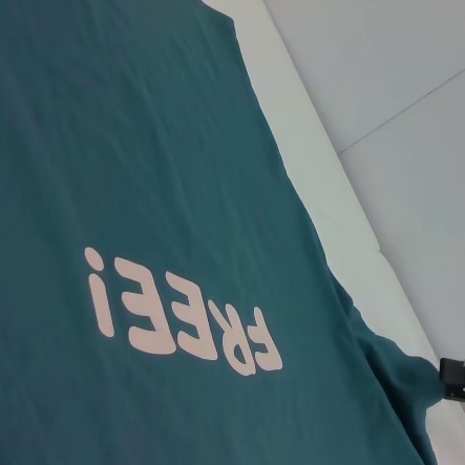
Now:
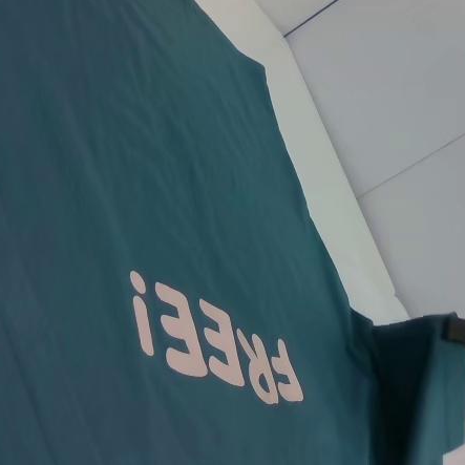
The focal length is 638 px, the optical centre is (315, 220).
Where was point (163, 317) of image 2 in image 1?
[124, 294]
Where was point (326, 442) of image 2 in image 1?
[308, 408]
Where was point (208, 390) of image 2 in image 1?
[176, 367]
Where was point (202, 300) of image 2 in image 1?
[168, 273]
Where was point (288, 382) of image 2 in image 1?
[266, 351]
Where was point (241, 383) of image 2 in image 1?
[214, 357]
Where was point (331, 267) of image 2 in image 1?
[310, 227]
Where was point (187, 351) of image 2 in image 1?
[152, 328]
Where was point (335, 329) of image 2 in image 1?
[316, 291]
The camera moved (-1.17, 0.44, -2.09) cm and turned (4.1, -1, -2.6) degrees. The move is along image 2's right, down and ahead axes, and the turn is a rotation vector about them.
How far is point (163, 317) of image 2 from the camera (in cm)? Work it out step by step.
Same point in image 1: (124, 294)
Lens distortion: small
Corrected for the turn = (124, 294) rotated by (-4.1, 1, 2.6) degrees = (130, 332)
Parallax in x = 130 - 163 = -33 px
Pixels from centre = 130 - 315 = -185 px
Depth = (focal length × move right - pixels from centre × move ahead) / parallax = (638 × (-1.17) - (-185) × (-2.09)) / (-33) = (-746.46 - 386.65) / (-33) = -1133.11 / (-33) = 34.3 cm
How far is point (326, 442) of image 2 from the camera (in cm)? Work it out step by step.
Same point in image 1: (308, 408)
Lens distortion: small
Corrected for the turn = (308, 408) rotated by (-4.1, 1, 2.6) degrees = (309, 458)
Parallax in x = 309 - 326 = -17 px
Pixels from centre = 309 - 315 = -6 px
Depth = (focal length × move right - pixels from centre × move ahead) / parallax = (638 × (-1.17) - (-6) × (-2.09)) / (-17) = (-746.46 - 12.54) / (-17) = -759 / (-17) = 44.6 cm
